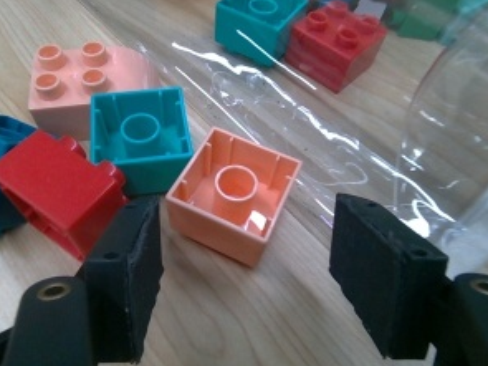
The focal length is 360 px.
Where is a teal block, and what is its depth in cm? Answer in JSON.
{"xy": [262, 17], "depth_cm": 15.6}
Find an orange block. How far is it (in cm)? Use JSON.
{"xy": [222, 173], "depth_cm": 10.8}
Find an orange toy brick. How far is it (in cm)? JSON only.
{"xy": [76, 73], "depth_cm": 13.4}
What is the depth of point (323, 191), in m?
0.136
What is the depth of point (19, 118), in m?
0.147
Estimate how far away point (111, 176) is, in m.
0.097
